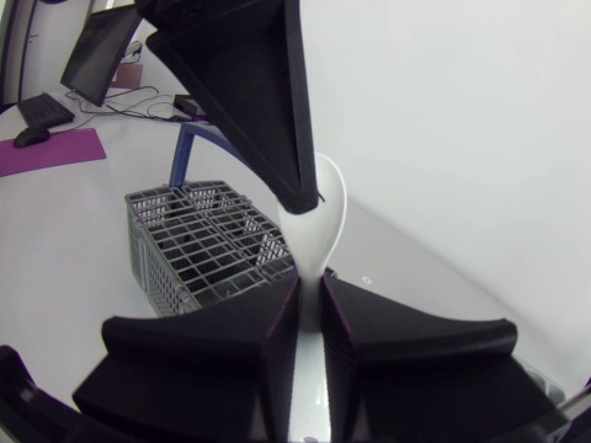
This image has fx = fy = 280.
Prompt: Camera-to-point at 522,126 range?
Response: Approx. 450 mm

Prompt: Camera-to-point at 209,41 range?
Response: Approx. 68 mm

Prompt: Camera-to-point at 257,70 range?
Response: Approx. 80 mm

